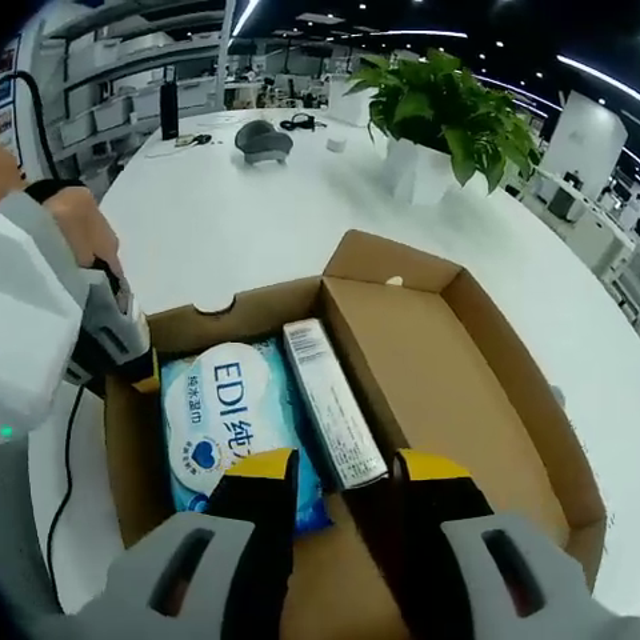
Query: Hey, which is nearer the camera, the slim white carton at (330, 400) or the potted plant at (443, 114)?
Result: the slim white carton
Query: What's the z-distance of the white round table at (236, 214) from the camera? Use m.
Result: 0.389 metres
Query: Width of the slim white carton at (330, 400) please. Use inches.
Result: 1.2 inches
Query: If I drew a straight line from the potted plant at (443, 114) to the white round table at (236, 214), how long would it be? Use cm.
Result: 37.0 centimetres
